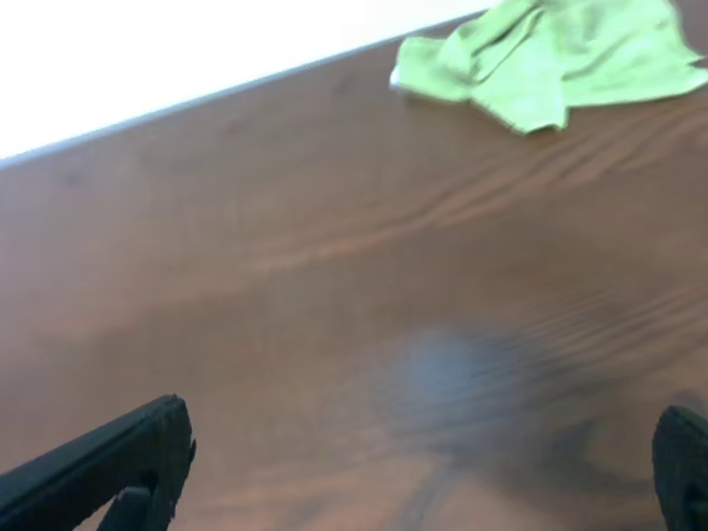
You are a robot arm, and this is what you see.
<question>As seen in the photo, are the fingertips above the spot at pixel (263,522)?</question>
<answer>Yes.</answer>
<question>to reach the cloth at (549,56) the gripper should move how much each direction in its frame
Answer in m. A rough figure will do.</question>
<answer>Should be 0.12m to the right, 0.06m up and 0.42m forward.</answer>
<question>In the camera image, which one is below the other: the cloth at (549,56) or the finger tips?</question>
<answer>In the camera image, the finger tips are below the cloth at (549,56).</answer>
